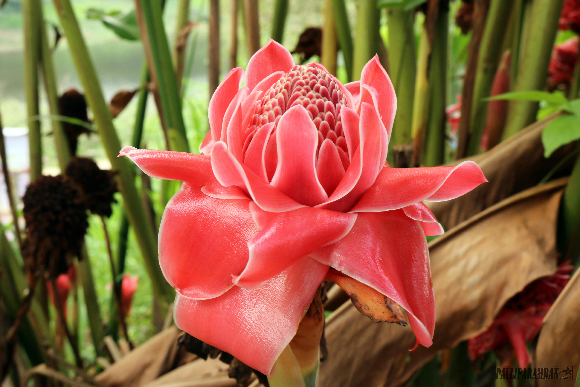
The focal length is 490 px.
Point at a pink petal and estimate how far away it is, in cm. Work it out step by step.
Position in the image: (254, 315)
Opposite edges: (196, 337), (327, 271)
Apparent size = sqrt((327 - 196)^2 + (337 - 271)^2) = 147 px
True size: about 5.1 cm
Distance from the camera = focal length * true size / apparent size = 490 * 5.1 / 147 = 17.0 cm
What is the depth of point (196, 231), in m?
0.18
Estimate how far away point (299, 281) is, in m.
0.17
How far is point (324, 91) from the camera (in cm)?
19.0
